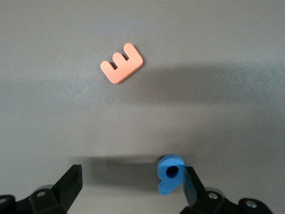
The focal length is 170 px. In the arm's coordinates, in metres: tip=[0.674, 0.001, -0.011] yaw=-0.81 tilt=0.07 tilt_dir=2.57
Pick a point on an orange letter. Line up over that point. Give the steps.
Orange letter: at (122, 65)
Going straight down, the gripper lands at: (133, 174)
Offset right in the image ≈ -0.003 m
Offset up in the image ≈ 0.100 m
Image right, in the arm's axes = (cos(yaw), sin(yaw)) = (cos(-0.81), sin(-0.81)) = (0.689, -0.724)
Image up, in the arm's axes = (-sin(yaw), cos(yaw)) = (0.724, 0.689)
Move = offset right * image right + offset up * image up = -0.003 * (0.689, -0.724) + 0.100 * (0.724, 0.689) = (0.070, 0.071) m
Goal = tip + move = (0.674, 0.001) + (0.070, 0.071) = (0.744, 0.072) m
Length of the move = sqrt(0.070^2 + 0.071^2) = 0.100 m
Lined up already (within 0.02 m)? 0.100 >= 0.02, so no
